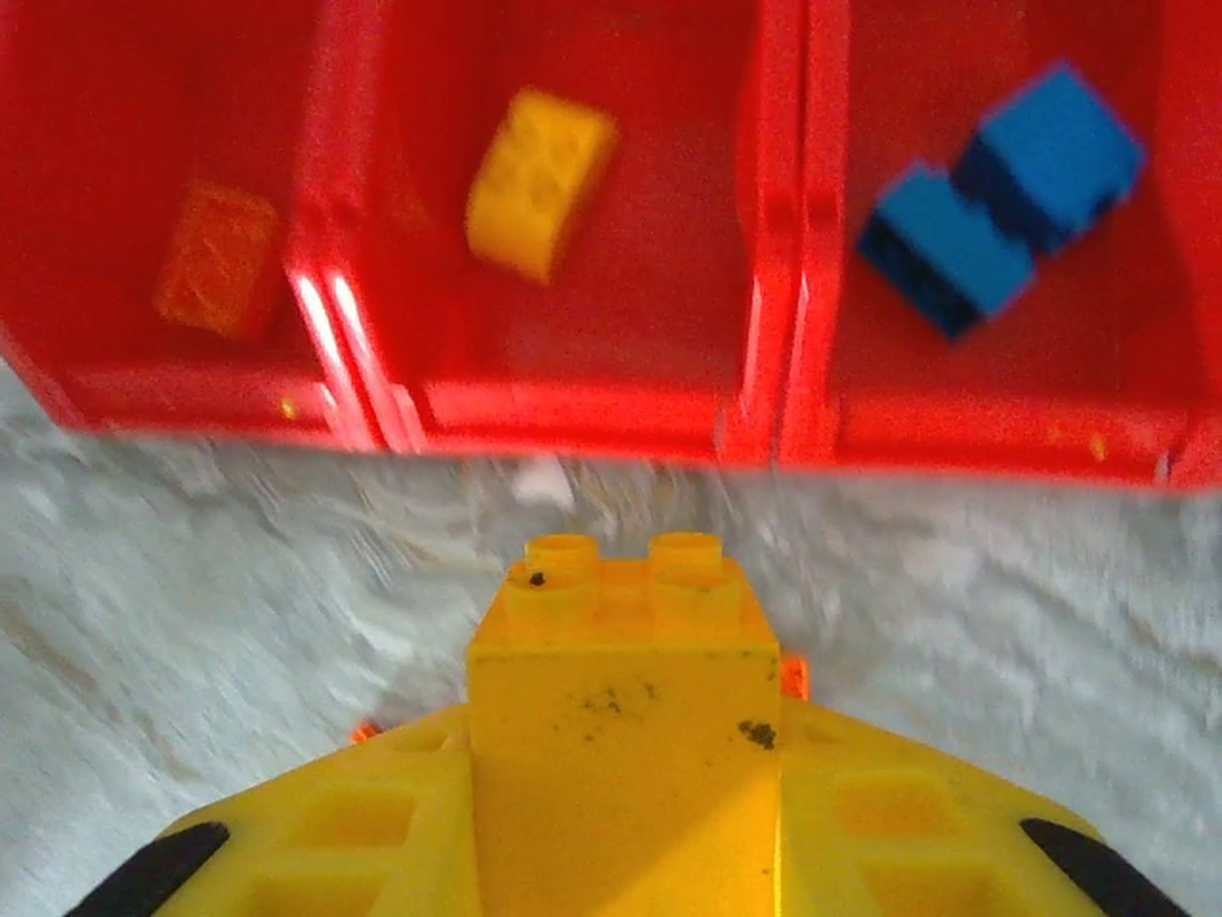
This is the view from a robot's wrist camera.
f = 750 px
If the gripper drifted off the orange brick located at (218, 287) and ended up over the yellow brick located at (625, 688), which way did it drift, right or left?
Right
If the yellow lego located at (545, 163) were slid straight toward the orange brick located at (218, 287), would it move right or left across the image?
Left
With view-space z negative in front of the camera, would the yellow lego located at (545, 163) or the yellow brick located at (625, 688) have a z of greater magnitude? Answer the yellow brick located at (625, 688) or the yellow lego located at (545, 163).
The yellow lego
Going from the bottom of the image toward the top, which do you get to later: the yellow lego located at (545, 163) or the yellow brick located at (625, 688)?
The yellow lego
